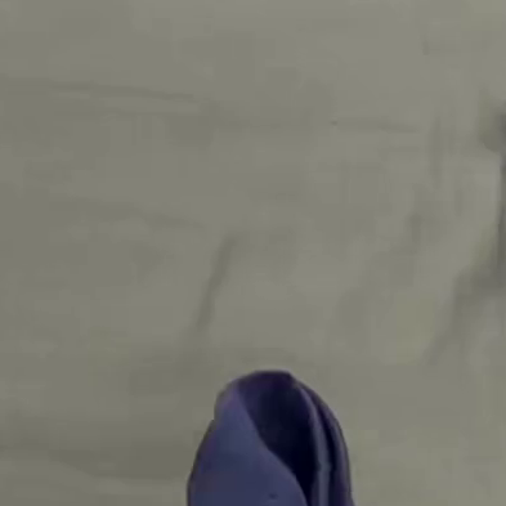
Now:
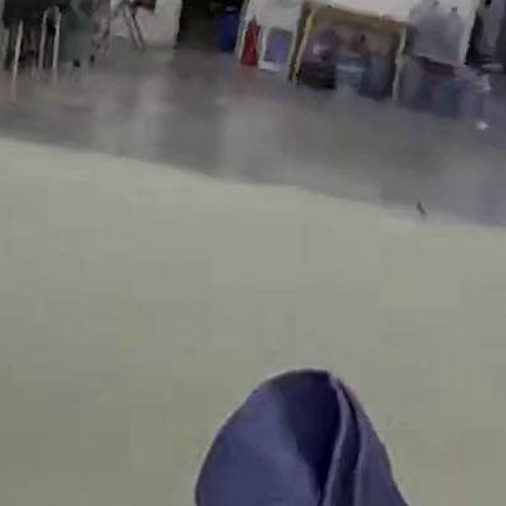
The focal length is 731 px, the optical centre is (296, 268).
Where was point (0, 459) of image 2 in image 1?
[82, 26]
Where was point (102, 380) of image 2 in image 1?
out of view
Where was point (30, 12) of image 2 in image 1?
out of view
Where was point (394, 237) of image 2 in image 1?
out of view
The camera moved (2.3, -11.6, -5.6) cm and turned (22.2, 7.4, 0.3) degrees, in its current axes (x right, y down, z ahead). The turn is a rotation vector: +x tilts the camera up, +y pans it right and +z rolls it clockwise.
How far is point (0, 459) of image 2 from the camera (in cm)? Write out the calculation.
Same point in image 1: (82, 26)
Lens distortion: too large to triangulate
Depth ≈ 47.9 cm
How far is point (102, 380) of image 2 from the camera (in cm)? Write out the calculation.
Same point in image 1: out of view, so can't triangulate
Depth ≈ 60.1 cm
